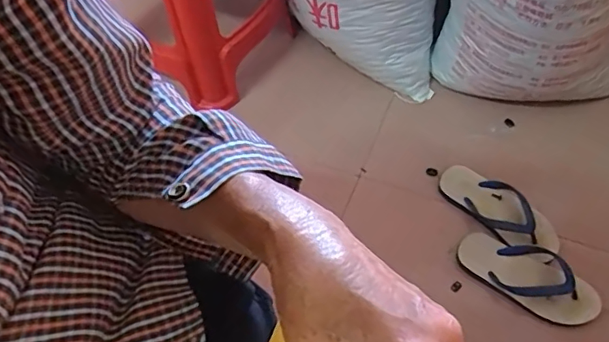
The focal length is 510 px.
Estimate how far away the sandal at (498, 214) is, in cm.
92.8
